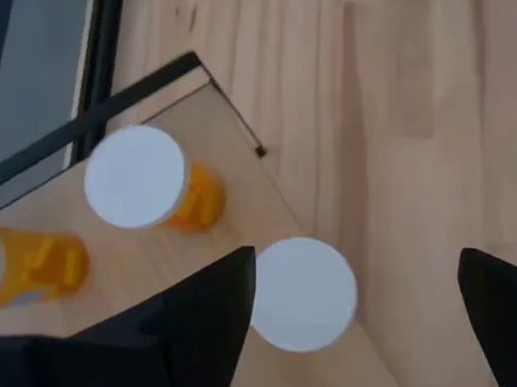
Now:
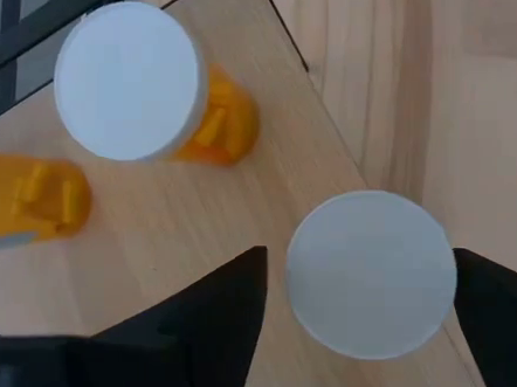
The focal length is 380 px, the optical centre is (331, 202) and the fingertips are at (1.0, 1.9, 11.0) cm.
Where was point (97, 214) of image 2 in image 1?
[92, 277]
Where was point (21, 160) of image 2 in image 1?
[32, 235]
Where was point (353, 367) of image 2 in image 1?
[304, 382]
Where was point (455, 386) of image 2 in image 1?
out of view
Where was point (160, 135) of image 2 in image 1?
[156, 209]
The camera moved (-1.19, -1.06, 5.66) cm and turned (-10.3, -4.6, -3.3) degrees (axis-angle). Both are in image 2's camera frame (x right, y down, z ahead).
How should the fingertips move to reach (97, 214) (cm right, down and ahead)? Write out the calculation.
Same point in image 1: (92, 277)
Lens distortion: small
Corrected for the turn = (92, 277) rotated by (10.3, 4.6, 3.3) degrees = (134, 194)
Disparity in x = 134 − 97 = 37 px
Pixels from centre = 134 − 331 = -197 px
Depth = (focal length × move right − pixels from centre × move ahead) / disparity = (380 × (-1.19) − (-197) × 5.66) / 37 = (-452.2 − (-1115.02)) / 37 = 662.82 / 37 = 17.9 cm
Right of the camera = (x − centre x) × depth / focal length = (97 − 331) × 17.9 / 380 = -11.0 cm
Down from the camera = (y − centre y) × depth / focal length = (214 − 202) × 17.9 / 380 = 0.6 cm
From the fingertips = (right, down, depth) − fingertips = (-11.0, 0.6, 17.9) − (1.0, 1.9, 11.0) = (-12.0, -1.3, 6.9) cm
Would the fingertips close on that exact spot? no
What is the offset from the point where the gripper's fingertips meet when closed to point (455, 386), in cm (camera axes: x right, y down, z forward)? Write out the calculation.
Same point in image 1: out of view, so can't triangulate
Depth ≈ 16.1 cm
Right of the camera = (x − centre x) × depth / focal length = (455 − 331) × 16.1 / 380 = 5.3 cm
Down from the camera = (y − centre y) × depth / focal length = (386 − 202) × 16.1 / 380 = 7.8 cm
From the fingertips = (right, down, depth) − fingertips = (5.3, 7.8, 16.1) − (1.0, 1.9, 11.0) = (4.3, 5.9, 5.1) cm
Would the fingertips close on that exact spot? no
